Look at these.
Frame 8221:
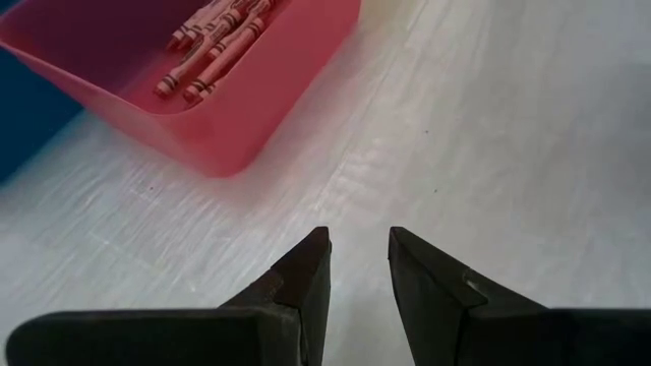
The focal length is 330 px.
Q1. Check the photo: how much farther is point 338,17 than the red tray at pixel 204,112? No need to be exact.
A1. 0.07 metres

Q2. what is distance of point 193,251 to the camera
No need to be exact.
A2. 0.17 metres

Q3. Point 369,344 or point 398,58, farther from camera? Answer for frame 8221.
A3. Point 398,58

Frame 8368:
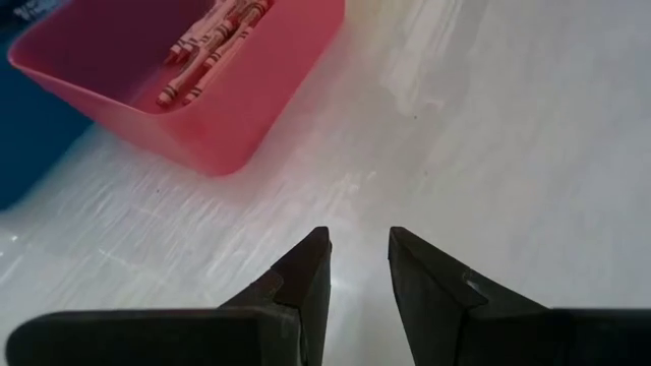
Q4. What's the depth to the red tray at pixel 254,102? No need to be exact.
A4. 0.18 metres

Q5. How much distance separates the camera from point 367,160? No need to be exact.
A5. 0.20 metres

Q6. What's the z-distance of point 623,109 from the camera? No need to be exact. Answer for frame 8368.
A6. 0.19 metres

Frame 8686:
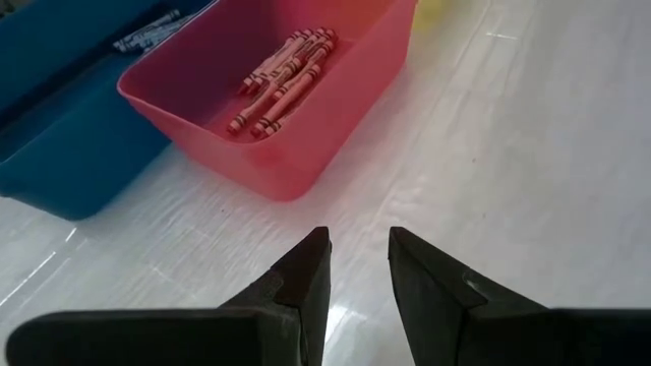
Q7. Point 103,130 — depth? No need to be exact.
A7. 0.20 metres

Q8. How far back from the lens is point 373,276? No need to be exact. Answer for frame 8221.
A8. 0.16 metres

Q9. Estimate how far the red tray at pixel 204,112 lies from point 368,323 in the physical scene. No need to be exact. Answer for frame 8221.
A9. 0.12 metres

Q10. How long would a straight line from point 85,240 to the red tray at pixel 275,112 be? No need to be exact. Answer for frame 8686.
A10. 0.16 metres

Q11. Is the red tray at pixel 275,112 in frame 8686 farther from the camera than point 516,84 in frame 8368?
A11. Yes

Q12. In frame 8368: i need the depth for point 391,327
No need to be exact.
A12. 0.15 metres

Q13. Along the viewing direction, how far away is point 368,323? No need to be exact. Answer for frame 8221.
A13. 0.15 metres

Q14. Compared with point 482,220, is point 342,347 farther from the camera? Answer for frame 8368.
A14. No

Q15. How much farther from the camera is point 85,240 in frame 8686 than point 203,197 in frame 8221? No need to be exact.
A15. 0.03 metres

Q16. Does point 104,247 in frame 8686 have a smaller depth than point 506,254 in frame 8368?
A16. No

